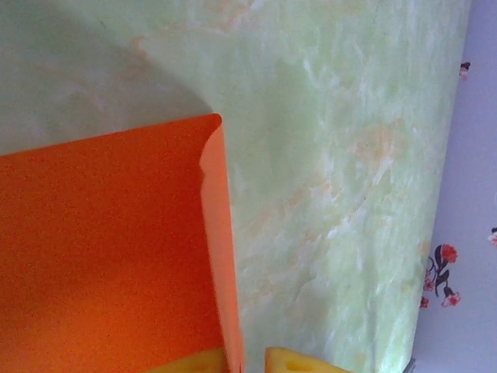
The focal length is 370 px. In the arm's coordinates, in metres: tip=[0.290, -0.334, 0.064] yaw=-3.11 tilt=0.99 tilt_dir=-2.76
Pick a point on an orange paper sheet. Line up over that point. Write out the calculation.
Orange paper sheet: at (82, 247)
Where the gripper would land: (131, 298)
Gap right in the image ~ -0.015 m
Gap up in the image ~ 0.021 m
Image right, in the arm's axes = (cos(yaw), sin(yaw)) = (cos(-3.11), sin(-3.11)) = (-1.000, -0.032)
Image up, in the arm's axes = (-sin(yaw), cos(yaw)) = (0.032, -1.000)
Move = gap right * image right + gap up * image up = -0.015 * (-1.000, -0.032) + 0.021 * (0.032, -1.000) = (0.016, -0.021) m
Goal = tip + move = (0.290, -0.334) + (0.016, -0.021) = (0.306, -0.355) m
Length of the move = sqrt(0.016**2 + (-0.021)**2) = 0.026 m
Lined up to begin with (within 0.02 m)? 0.026 >= 0.02, so no
